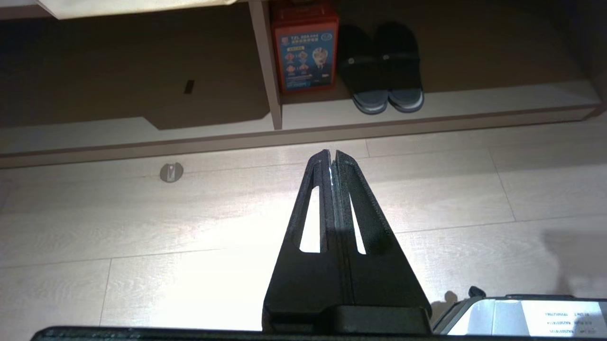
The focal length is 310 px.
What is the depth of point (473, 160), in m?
0.772
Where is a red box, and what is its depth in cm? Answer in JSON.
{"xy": [304, 19], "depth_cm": 61.8}
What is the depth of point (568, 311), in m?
0.407
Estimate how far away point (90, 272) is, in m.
0.687
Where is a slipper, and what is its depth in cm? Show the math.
Pixel: (359, 70)
Opposite edges: (340, 75), (378, 64)
Size in the image = √((378 - 340)² + (75 - 64)²) = 40 px
Real size ≈ 9.7 cm
Distance = focal length · real size / size in the image = 310 · 9.7 / 40 = 75.2 cm
